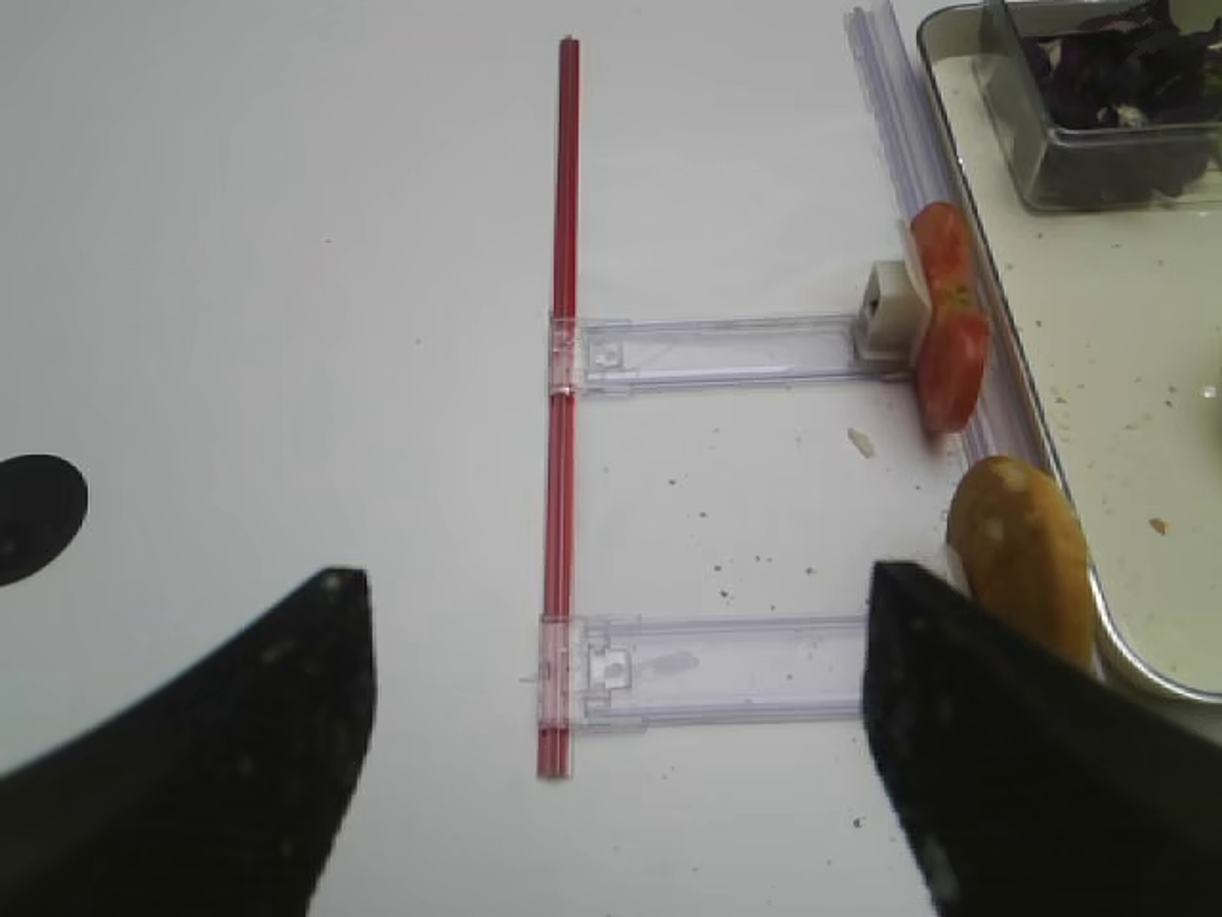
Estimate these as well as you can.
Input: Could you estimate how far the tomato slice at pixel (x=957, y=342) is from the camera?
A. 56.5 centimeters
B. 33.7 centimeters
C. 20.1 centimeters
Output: B
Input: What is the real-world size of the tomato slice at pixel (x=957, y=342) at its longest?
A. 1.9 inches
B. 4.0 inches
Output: A
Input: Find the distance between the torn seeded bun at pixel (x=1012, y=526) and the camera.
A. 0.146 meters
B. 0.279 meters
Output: B
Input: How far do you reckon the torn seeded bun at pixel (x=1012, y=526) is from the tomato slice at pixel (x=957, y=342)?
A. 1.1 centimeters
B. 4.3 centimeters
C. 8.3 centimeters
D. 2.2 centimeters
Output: C
